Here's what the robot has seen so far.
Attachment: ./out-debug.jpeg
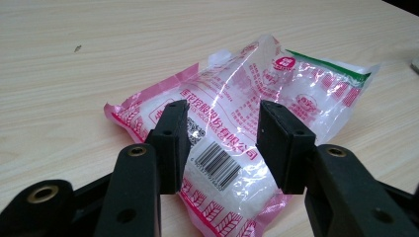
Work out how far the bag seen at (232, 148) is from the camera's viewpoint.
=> 0.157 meters
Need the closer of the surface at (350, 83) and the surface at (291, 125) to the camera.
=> the surface at (291, 125)
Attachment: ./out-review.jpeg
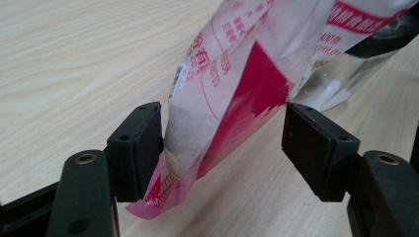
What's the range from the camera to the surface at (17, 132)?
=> 0.138 meters
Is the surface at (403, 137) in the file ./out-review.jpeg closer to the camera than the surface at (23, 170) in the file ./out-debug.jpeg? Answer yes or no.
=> no
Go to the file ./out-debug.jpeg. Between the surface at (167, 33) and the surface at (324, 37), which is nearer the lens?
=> the surface at (167, 33)
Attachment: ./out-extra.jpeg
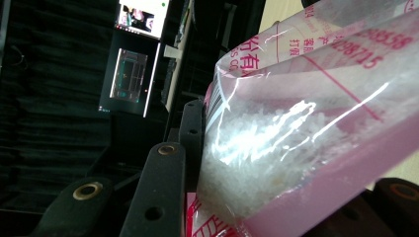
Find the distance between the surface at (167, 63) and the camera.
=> 1.785 meters
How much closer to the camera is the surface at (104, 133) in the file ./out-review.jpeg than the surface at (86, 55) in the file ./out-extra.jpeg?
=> 1.882 meters
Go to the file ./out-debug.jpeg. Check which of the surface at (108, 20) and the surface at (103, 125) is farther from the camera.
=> the surface at (108, 20)
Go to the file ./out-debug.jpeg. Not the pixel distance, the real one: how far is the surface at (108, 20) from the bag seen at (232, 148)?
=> 0.292 meters
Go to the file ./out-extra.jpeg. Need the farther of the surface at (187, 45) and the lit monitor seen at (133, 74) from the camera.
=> the lit monitor seen at (133, 74)
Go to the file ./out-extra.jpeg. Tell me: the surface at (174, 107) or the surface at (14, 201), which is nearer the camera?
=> the surface at (174, 107)
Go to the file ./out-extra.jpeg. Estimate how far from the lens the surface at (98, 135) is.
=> 2.161 meters
